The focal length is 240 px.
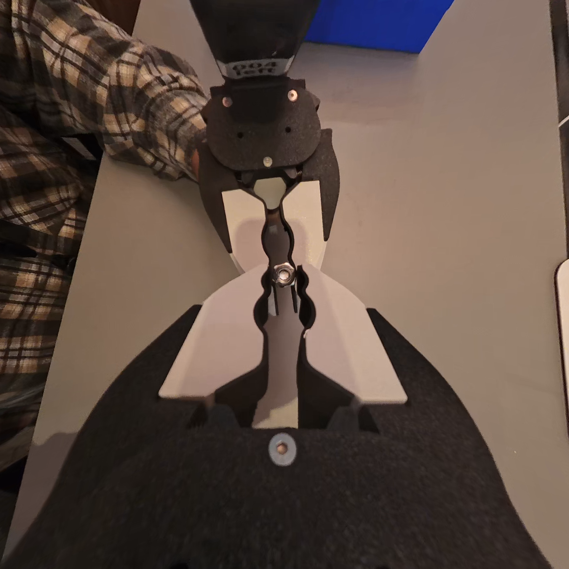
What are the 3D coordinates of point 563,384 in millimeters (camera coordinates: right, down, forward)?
(309, 110, 264)

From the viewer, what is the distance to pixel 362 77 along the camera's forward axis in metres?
0.319

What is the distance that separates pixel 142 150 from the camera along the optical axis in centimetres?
26.3

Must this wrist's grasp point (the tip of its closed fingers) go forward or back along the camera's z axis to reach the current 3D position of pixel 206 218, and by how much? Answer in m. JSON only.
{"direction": "forward", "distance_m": 0.142}

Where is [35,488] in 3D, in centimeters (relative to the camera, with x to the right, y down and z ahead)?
(-24.9, 20.4, 23.9)

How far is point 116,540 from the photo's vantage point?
3.8 centimetres

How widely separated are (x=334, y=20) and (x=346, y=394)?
0.421 m

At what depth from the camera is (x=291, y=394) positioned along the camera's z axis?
0.258 metres

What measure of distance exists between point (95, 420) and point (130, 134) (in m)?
0.295

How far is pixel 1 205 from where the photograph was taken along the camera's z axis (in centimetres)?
26.0

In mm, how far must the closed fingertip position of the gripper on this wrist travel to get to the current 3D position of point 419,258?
214

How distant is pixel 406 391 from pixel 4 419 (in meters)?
0.465

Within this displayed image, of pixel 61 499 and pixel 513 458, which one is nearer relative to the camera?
pixel 61 499

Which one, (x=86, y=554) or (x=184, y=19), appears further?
(x=184, y=19)

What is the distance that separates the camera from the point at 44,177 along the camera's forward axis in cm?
29.3

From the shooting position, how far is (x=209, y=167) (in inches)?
6.02

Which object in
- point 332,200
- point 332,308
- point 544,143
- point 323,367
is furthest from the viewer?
point 544,143

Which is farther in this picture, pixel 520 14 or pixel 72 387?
pixel 520 14

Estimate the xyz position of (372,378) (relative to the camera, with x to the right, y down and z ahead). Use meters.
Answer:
(0.025, 0.027, 0.068)

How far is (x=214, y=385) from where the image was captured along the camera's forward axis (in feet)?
0.213

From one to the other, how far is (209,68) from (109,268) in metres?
0.288

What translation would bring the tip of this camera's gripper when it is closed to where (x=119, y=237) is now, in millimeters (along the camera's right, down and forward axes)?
(-194, -46, 136)

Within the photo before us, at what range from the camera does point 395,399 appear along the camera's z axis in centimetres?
6.3

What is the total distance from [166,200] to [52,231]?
0.503ft

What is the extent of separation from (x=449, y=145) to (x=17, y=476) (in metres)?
0.725

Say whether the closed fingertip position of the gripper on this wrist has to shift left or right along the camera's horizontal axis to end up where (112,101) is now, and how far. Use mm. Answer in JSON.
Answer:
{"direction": "left", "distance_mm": 168}

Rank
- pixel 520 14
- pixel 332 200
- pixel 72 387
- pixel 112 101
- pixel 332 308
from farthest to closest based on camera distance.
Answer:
pixel 520 14
pixel 72 387
pixel 112 101
pixel 332 200
pixel 332 308
